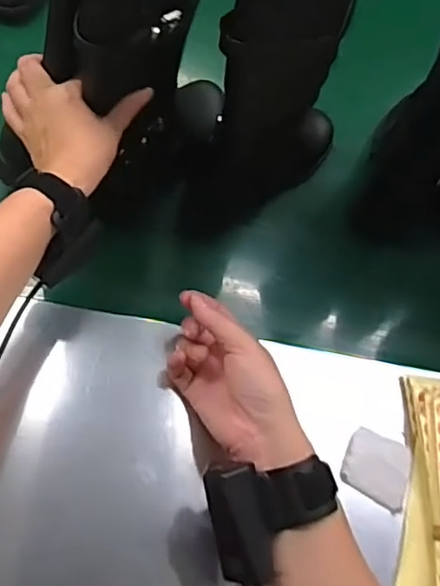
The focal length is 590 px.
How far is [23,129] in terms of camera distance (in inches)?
18.74

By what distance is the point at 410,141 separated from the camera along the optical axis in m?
0.570

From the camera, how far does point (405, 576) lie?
526mm

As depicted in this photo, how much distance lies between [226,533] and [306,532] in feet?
0.184

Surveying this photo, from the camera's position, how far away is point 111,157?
1.555ft

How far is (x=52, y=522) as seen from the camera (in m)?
1.438

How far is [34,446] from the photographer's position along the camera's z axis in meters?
1.448

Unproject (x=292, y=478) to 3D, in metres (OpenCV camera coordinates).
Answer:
(0.044, 0.120, 0.458)

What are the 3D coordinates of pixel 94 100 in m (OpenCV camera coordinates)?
(-0.101, -0.155, 0.447)

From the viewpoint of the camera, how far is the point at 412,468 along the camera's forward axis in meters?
0.553

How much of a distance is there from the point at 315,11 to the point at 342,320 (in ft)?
2.097

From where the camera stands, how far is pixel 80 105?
449 mm

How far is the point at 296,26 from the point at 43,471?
4.265 feet

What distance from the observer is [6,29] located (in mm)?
710

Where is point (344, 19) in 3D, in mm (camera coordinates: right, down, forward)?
(89, -195, 404)
